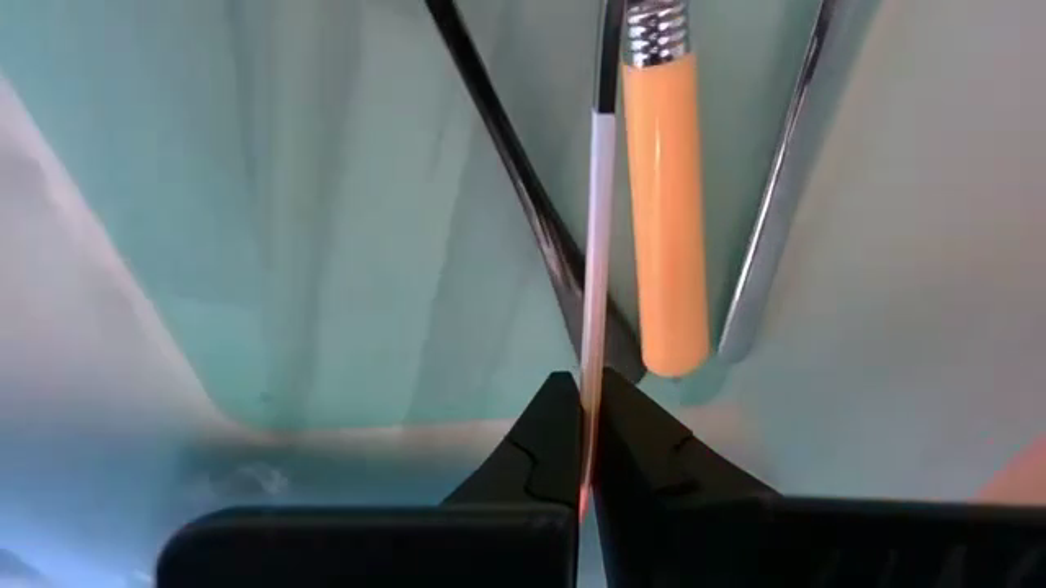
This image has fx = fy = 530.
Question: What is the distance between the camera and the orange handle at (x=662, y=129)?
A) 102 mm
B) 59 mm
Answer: A) 102 mm

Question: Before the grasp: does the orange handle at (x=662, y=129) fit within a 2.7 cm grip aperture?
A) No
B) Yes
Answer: B) Yes

